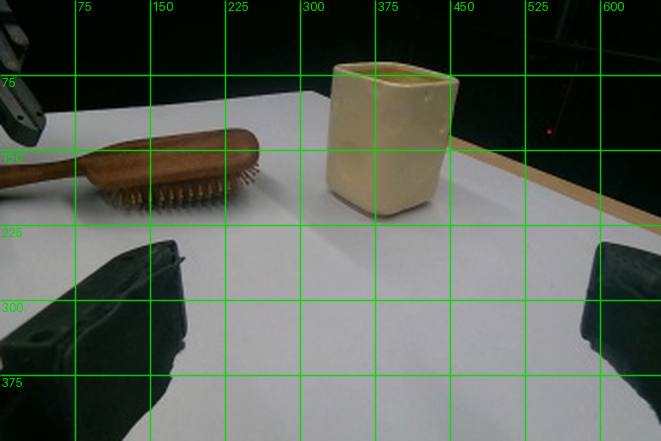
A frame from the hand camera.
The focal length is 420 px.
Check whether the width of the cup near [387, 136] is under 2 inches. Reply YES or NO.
NO

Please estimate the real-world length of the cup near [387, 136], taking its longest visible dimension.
Roughly 5.5 inches

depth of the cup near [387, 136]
Roughly 12.3 inches

